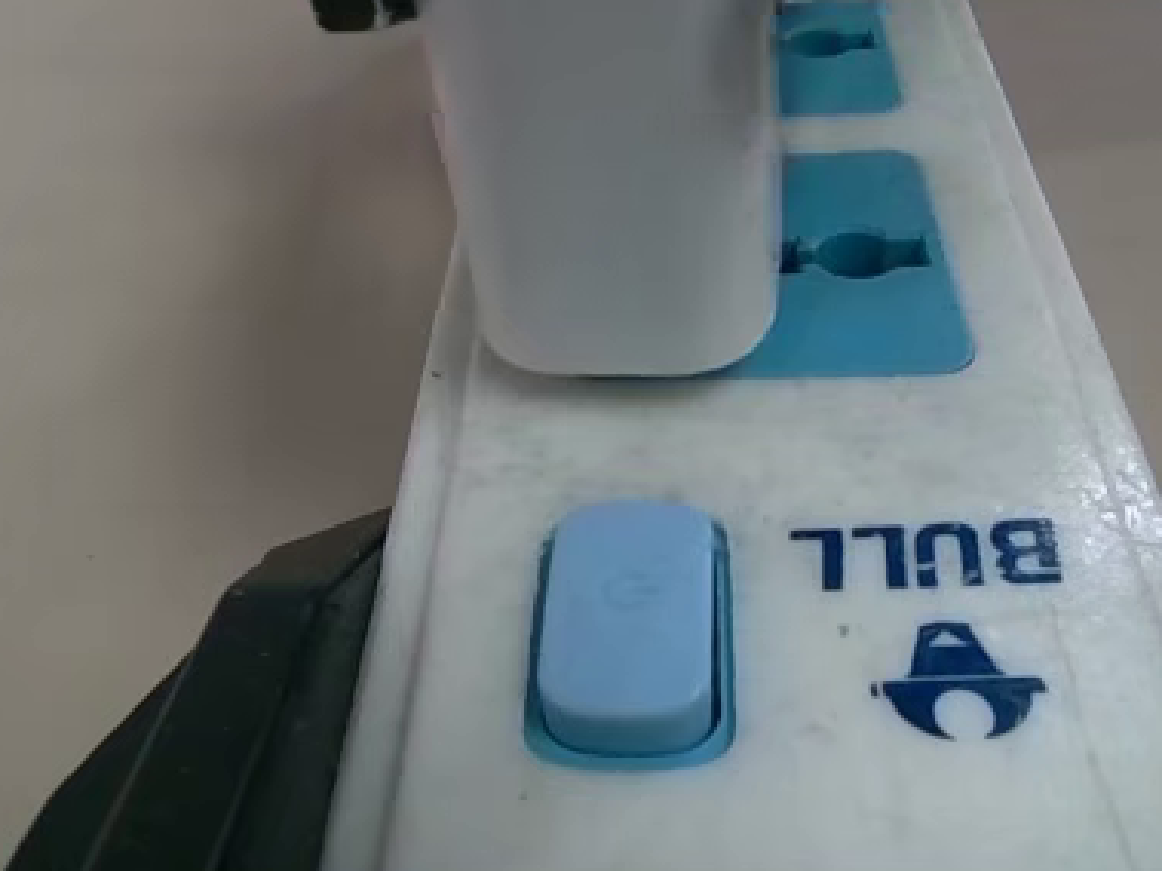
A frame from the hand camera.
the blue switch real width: 1.2 cm.
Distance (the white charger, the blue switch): 3.5 cm.
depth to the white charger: 7.4 cm.
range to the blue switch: 7.5 cm.
